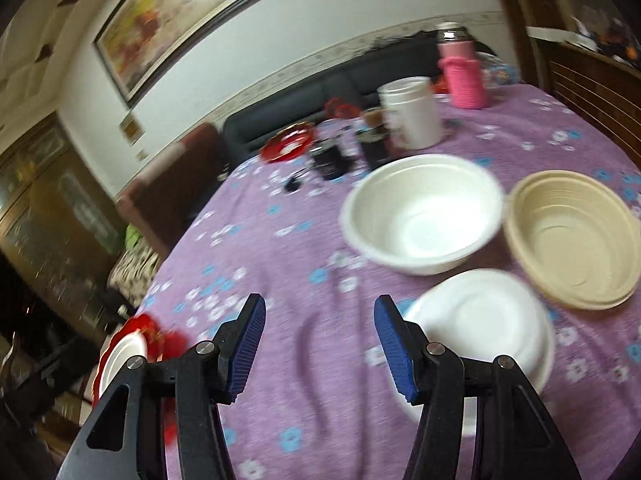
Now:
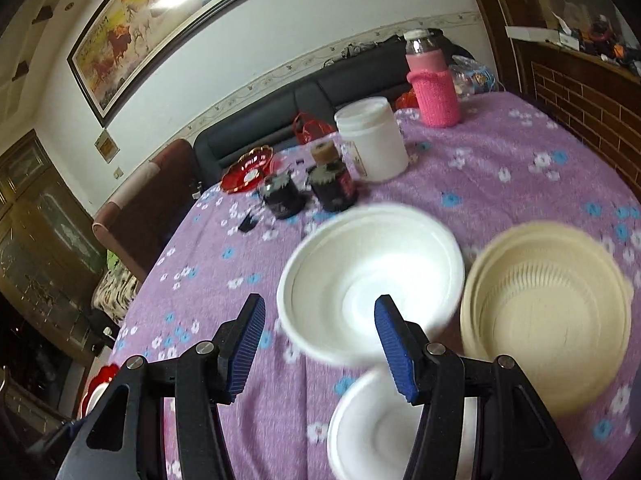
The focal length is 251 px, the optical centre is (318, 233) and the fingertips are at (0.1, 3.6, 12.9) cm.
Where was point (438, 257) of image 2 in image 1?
[481, 195]
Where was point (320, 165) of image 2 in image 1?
[369, 127]
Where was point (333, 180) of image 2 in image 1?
[381, 141]
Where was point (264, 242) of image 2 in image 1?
[311, 197]
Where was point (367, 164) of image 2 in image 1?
[408, 132]
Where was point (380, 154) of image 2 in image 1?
[420, 124]
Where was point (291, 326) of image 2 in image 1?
[360, 240]
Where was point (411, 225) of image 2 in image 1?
[456, 169]
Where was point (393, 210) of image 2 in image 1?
[441, 157]
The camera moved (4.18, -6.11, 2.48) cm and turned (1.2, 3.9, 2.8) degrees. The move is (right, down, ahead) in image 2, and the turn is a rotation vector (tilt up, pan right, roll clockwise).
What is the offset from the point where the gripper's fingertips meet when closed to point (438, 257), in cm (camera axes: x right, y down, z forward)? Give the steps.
Match in image 1: (481, 195)
Lens distortion: too large to triangulate
Estimated depth ≈ 18.2 cm
Right of the camera ≈ 9.5 cm
Down from the camera ≈ 1.9 cm
Offset = (right, down, depth) - fingertips = (9.5, 1.9, 18.2) - (0.1, 3.6, 12.9) = (9.4, -1.7, 5.3) cm
Is that point where the fingertips would close? no
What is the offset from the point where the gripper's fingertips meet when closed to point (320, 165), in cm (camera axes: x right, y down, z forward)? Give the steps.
Match in image 1: (369, 127)
Lens distortion: too large to triangulate
Estimated depth ≈ 35.6 cm
Right of the camera ≈ 0.3 cm
Down from the camera ≈ -9.9 cm
Offset = (right, down, depth) - fingertips = (0.3, -9.9, 35.6) - (0.1, 3.6, 12.9) = (0.2, -13.5, 22.7) cm
Is that point where the fingertips would close? no
